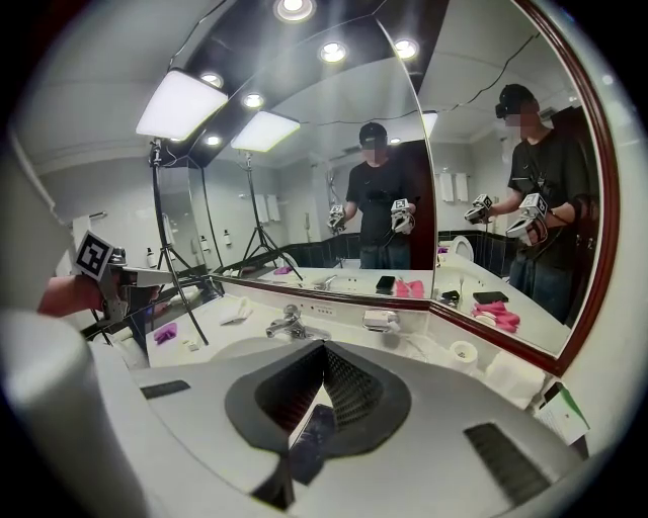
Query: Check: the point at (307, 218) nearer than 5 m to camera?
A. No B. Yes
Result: B
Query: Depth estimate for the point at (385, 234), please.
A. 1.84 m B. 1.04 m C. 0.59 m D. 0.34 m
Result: B
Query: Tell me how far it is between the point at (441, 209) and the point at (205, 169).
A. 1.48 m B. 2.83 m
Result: B
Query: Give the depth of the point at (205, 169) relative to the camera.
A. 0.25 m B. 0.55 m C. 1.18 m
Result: C
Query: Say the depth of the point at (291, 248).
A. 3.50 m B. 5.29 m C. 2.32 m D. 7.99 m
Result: C
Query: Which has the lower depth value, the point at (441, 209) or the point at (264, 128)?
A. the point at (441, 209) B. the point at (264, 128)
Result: B
